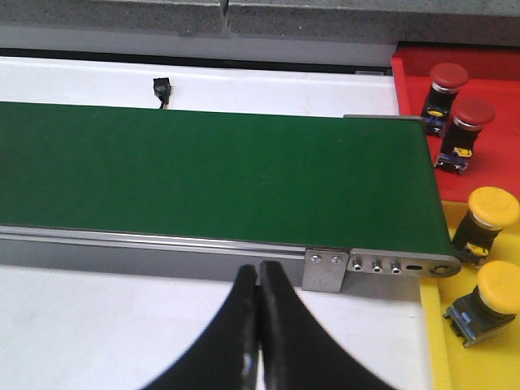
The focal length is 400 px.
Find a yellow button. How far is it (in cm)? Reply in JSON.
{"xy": [497, 276], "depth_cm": 27.4}
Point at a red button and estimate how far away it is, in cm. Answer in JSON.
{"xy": [448, 75], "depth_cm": 41.6}
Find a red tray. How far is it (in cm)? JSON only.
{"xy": [493, 68], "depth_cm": 51.6}
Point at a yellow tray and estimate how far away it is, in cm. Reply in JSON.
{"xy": [484, 366], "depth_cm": 30.9}
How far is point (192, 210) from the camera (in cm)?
33.0
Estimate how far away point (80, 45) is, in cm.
58.0
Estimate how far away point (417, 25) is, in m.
0.480
